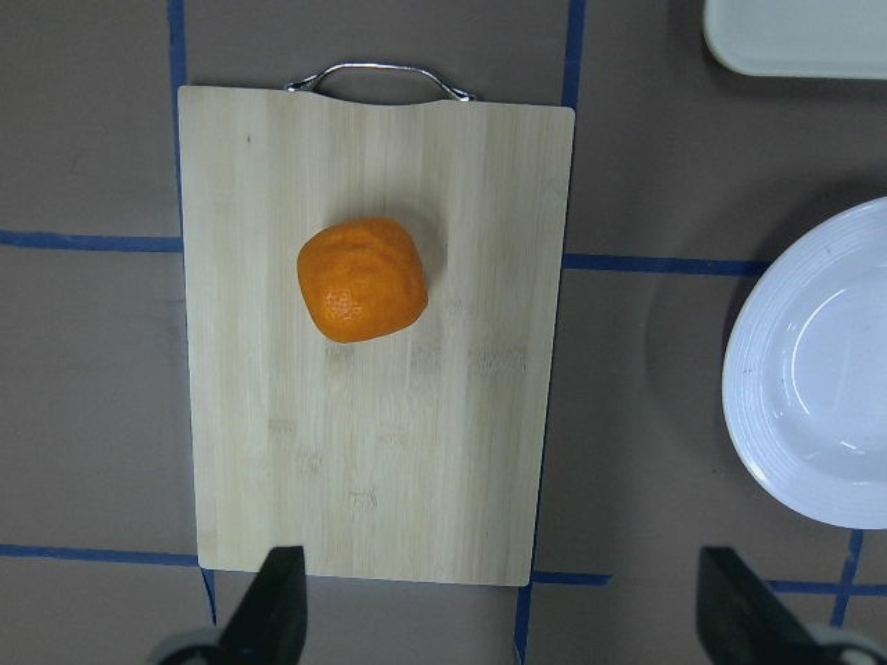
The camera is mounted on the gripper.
Determine, in the wrist camera frame, whether the TCP must shift up or down to point straight at the orange. Return JSON.
Answer: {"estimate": "up"}
how much further forward from the fingertips to the white round plate @ (x=805, y=363)
Answer in cm. Return JSON.
Answer: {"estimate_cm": 27.2}
Please say if the white round plate @ (x=805, y=363) is on the left or right of the tool. Return JSON.
Answer: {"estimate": "right"}
Need the left-right offset of the orange wrt the fingertips. Answer in cm. Return JSON. Positive means right.
Answer: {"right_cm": -6.2}
The orange is how far from the camera, in cm? Return JSON.
Answer: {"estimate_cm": 34.9}
